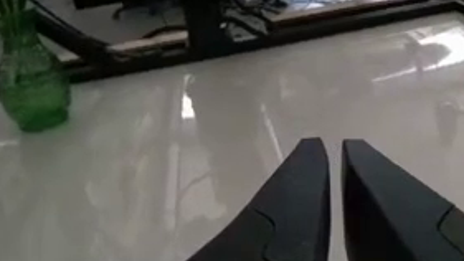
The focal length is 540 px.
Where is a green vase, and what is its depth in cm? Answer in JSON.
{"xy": [33, 81], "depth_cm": 58.6}
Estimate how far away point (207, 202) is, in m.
0.42
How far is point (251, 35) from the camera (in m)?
0.77
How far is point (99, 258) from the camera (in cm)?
37.7
